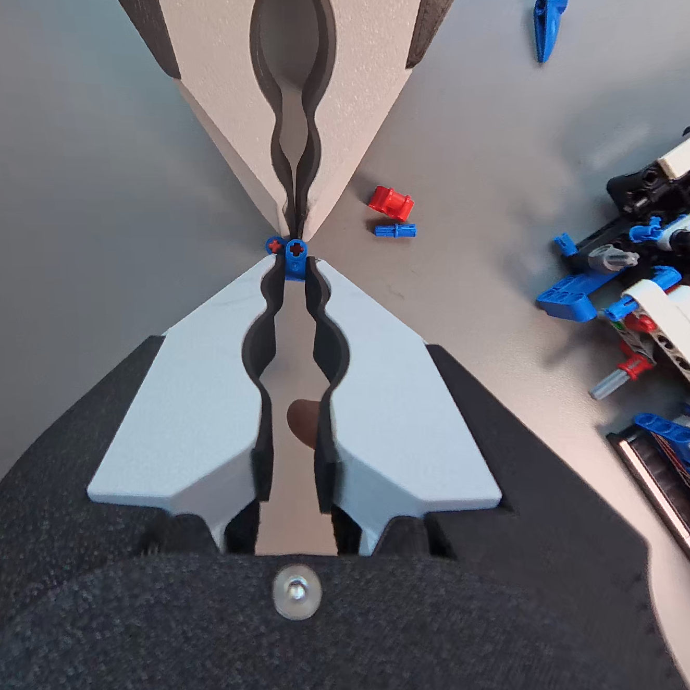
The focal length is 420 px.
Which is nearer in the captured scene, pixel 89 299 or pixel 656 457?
pixel 89 299

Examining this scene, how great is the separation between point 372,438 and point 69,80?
0.17 metres

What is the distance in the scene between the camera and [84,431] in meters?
0.07

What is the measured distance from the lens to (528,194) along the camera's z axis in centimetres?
16.6

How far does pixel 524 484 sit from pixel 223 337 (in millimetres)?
64

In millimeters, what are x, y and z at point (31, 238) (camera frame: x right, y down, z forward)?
(-123, -42, 148)

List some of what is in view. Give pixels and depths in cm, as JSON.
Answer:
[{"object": "blue pin", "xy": [395, 229], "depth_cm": 15.8}, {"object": "small blue connector", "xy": [296, 257], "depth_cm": 13.7}]

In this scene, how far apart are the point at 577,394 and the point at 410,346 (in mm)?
120

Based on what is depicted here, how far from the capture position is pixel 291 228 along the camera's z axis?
0.453 ft

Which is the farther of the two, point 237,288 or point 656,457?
point 656,457

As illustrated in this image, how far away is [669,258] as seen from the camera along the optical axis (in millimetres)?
158

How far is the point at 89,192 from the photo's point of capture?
147 millimetres

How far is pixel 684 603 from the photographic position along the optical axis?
210 millimetres

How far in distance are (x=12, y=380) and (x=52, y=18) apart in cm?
14.1

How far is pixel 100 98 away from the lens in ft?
0.46

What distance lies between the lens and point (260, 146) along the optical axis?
0.351 feet

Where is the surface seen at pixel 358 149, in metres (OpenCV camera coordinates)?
(0.003, -0.057, 0.115)
